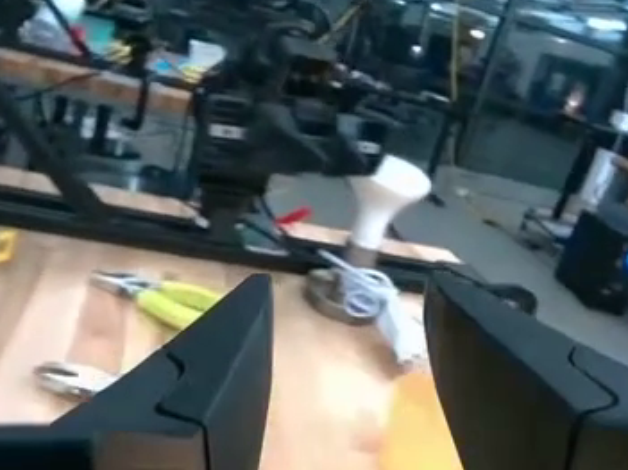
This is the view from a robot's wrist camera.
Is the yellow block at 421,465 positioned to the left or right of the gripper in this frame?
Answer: right
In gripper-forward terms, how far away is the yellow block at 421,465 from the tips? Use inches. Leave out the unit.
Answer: 8.5
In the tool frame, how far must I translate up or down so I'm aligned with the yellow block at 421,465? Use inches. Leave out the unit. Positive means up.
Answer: -10.0
